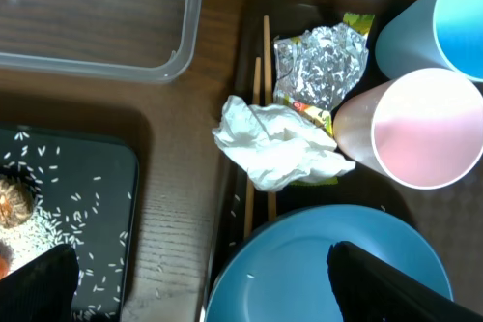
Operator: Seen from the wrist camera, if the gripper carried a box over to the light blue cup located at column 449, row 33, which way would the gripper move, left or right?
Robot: right
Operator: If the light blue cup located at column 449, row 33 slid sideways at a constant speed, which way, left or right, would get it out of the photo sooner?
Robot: right
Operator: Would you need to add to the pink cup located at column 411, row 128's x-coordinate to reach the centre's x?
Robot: no
